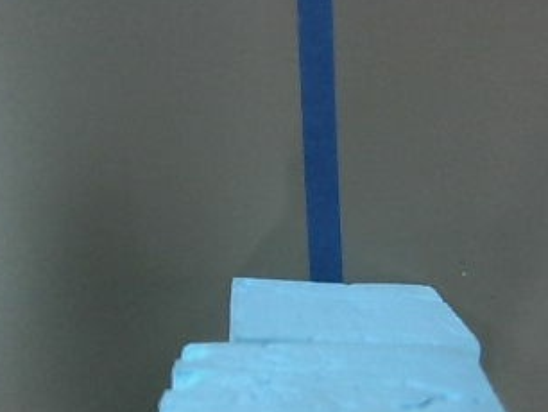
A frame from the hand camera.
Compute the depth of the surface at (484,108) in camera coordinates. Give it in centimetres.
24.5

Find the depth of the surface at (484,300). Give it in centimetres.
25.4

Say how far the surface at (106,65) is from the surface at (484,108). Give it in centimetres.
11.0

